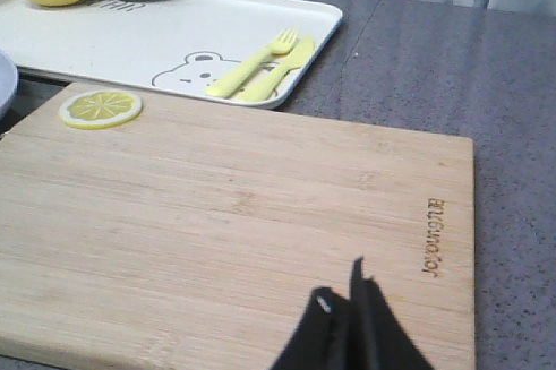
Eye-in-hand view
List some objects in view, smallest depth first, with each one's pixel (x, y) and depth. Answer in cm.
lemon slice: [109, 108]; 42.9 cm
yellow knife: [262, 89]; 49.0 cm
yellow fork: [284, 42]; 58.1 cm

